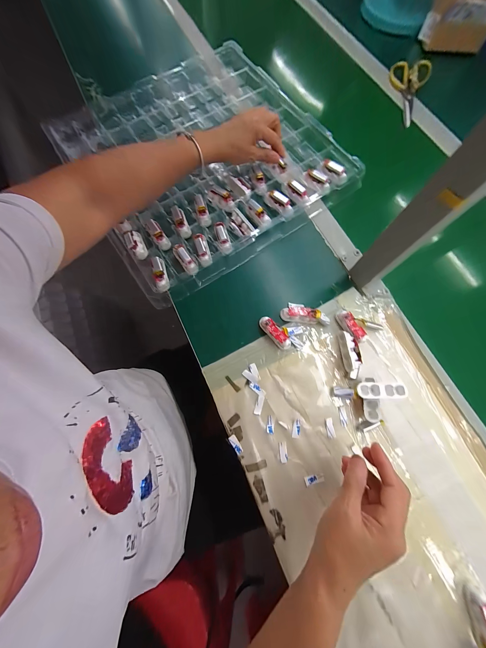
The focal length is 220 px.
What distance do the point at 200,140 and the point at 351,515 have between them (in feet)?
1.81

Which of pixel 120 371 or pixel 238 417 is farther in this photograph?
pixel 120 371

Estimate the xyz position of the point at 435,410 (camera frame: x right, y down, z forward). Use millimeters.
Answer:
(285, 128, 328)

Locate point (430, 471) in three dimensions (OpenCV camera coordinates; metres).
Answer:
(0.263, 0.207, 0.312)

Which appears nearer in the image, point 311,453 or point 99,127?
point 311,453

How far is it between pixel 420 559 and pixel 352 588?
6.08 inches

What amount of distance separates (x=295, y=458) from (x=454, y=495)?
0.725 ft

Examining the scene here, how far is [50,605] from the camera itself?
0.491 ft

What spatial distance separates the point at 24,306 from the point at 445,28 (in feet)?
3.29

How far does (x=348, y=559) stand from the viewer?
21.2 centimetres

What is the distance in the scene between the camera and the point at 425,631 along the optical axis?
26.5cm

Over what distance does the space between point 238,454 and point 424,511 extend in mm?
259

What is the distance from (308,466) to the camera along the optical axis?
31.0 centimetres

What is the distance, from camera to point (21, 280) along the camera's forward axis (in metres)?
0.21

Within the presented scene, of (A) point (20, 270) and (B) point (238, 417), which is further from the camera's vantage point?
(B) point (238, 417)

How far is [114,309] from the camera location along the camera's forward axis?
3.319 ft

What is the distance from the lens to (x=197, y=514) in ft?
1.55

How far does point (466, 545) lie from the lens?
28.7 centimetres

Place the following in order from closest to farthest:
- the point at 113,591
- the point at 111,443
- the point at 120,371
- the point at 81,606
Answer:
the point at 81,606
the point at 113,591
the point at 111,443
the point at 120,371

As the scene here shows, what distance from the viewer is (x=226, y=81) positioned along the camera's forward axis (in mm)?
520

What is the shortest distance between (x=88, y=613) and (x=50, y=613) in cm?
3.3

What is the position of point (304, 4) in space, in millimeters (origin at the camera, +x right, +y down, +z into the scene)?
(286, -1491, 1034)

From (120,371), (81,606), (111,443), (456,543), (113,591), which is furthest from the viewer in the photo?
(120,371)
